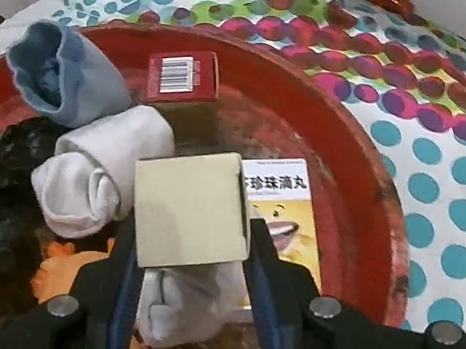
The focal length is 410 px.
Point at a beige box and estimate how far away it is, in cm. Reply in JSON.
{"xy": [189, 199], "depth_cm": 10.6}
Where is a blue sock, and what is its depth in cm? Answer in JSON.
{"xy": [64, 76], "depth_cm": 20.9}
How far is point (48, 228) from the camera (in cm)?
20.3
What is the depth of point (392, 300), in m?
0.156
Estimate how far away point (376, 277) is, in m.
0.178
